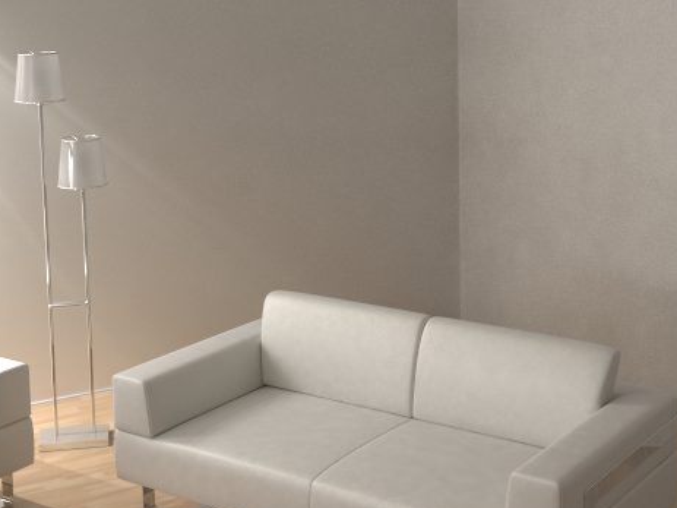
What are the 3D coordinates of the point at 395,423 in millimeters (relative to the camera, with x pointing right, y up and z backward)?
(203, -593, -4618)

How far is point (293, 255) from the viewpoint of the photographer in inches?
260

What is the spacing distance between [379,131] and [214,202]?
99 centimetres

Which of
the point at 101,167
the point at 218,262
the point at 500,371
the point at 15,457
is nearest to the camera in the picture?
the point at 500,371

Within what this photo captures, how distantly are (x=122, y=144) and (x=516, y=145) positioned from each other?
1993 mm

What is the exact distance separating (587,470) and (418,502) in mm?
541

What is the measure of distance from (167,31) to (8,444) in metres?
2.17

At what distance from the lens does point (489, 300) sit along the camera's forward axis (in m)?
6.93

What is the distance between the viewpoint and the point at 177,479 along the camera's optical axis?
4543 millimetres

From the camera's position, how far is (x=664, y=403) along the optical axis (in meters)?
4.26

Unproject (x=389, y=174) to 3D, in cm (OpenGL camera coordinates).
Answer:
(27, 42, -679)

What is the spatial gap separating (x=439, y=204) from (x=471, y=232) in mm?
230

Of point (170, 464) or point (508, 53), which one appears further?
point (508, 53)

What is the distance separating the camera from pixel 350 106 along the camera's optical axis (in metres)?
6.58

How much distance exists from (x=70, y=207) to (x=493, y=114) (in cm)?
222

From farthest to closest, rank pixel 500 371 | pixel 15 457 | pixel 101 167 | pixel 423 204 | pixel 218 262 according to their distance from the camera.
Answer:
1. pixel 423 204
2. pixel 218 262
3. pixel 101 167
4. pixel 15 457
5. pixel 500 371

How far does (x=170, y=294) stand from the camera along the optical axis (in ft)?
20.7

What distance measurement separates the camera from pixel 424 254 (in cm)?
700

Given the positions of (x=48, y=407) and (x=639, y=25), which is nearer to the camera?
(x=639, y=25)

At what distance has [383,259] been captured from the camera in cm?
687

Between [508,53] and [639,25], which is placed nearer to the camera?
[639,25]

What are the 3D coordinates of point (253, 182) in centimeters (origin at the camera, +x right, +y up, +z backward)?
(-42, 36, -640)

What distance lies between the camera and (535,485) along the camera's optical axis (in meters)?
3.69
